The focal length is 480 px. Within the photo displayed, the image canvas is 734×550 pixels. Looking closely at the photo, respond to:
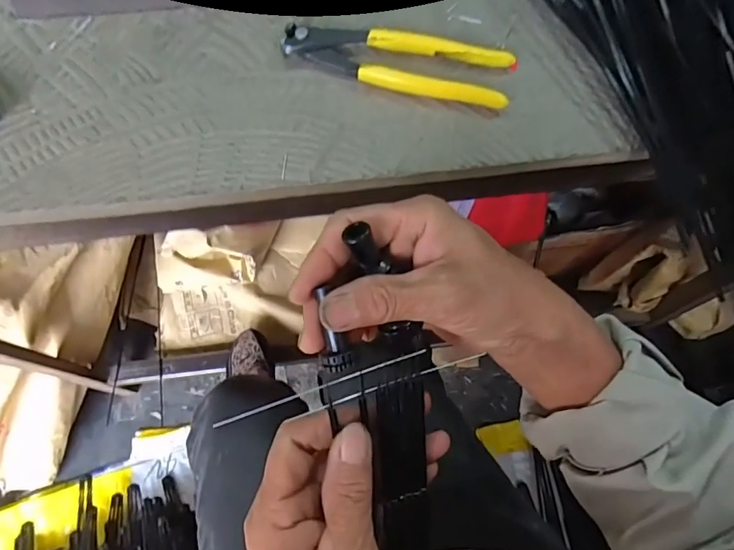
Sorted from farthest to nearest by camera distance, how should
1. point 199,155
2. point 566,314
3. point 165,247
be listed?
point 165,247, point 199,155, point 566,314

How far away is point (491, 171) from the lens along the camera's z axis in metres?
0.324

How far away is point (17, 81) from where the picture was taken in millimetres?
347

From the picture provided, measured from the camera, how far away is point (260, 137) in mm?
329

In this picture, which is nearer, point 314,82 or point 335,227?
point 335,227

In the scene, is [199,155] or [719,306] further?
[719,306]

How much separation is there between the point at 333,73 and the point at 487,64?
0.368ft

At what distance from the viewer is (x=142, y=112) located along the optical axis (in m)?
0.336

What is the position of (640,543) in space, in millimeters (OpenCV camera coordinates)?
(145, 143, 254)

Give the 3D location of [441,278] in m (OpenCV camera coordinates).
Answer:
(0.032, 0.002, 0.203)

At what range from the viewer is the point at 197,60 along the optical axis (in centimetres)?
35.5

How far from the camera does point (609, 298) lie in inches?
39.98

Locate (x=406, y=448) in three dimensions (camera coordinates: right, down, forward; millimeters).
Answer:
(18, 81, 223)

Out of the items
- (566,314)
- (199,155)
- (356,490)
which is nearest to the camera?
(356,490)

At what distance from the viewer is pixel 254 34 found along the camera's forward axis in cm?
36.3

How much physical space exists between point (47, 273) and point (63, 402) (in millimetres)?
316

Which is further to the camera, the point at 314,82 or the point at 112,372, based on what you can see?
the point at 112,372

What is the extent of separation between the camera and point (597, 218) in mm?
1001

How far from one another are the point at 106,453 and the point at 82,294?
414 mm

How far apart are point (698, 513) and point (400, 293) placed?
0.622 feet

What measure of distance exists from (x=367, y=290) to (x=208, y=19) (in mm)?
290

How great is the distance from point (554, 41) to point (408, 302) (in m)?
0.283

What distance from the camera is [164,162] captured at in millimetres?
321
